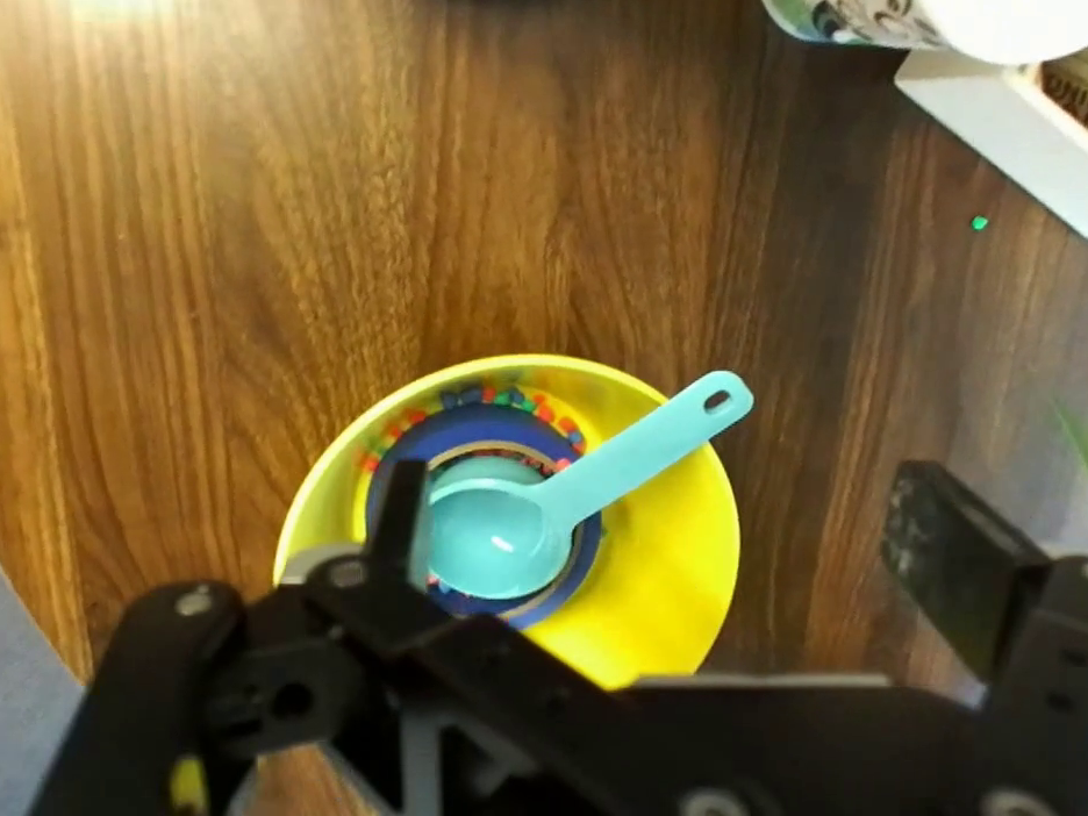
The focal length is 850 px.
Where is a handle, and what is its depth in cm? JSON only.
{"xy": [709, 405], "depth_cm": 33.0}
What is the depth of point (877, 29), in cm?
27.2
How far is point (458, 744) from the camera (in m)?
0.10
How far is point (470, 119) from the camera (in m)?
0.33
